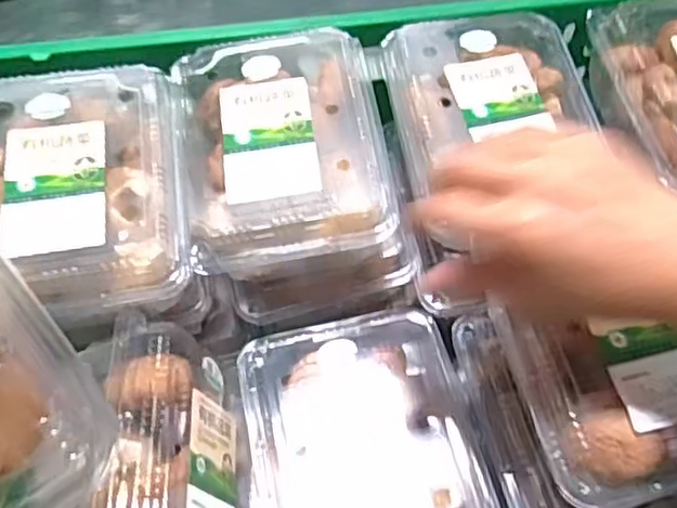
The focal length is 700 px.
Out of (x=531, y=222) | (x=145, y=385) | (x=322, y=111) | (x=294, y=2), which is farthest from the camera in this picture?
(x=294, y=2)

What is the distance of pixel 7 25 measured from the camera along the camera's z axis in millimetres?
826

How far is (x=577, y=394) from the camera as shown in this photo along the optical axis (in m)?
0.356

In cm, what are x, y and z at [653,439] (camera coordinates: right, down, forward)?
(15.5, 9.1, 33.5)

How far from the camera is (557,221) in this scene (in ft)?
0.970

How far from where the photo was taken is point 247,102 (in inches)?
17.83

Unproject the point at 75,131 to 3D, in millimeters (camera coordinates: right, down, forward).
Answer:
(-160, -75, 441)

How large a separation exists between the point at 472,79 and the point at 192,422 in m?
0.279

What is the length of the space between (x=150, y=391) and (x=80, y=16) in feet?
1.982

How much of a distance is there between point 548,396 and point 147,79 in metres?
0.315

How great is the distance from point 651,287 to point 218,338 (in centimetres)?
33.8

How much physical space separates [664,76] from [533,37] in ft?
0.321

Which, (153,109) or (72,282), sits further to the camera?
(153,109)

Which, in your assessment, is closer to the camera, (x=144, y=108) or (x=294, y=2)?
(x=144, y=108)

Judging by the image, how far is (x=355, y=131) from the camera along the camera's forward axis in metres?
0.439

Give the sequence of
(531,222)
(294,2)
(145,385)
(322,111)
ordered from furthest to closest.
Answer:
(294,2) → (322,111) → (145,385) → (531,222)

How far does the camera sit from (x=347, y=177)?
1.376ft

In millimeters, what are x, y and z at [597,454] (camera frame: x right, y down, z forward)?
(130, 101, 346)

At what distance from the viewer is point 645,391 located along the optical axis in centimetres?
34.7

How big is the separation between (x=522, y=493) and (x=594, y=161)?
0.671 feet

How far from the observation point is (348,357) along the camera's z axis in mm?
439

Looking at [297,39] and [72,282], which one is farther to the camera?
[297,39]

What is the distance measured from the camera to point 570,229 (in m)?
0.295
